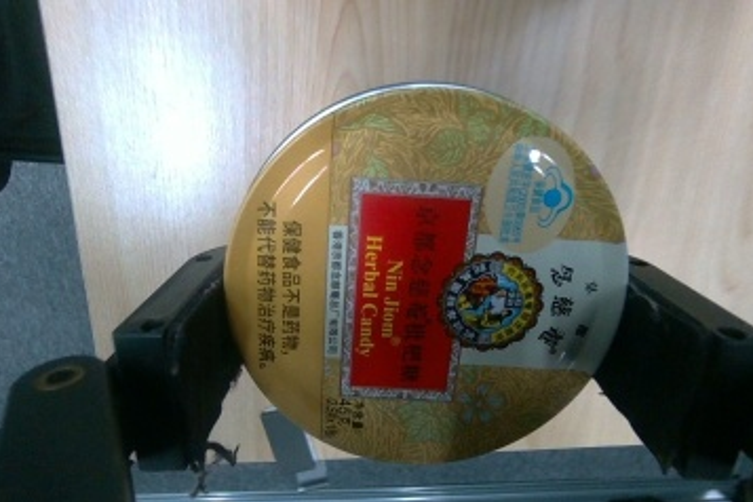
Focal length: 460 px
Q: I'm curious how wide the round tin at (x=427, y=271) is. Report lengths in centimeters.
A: 6.5 cm
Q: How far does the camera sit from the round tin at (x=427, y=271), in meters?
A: 0.073 m
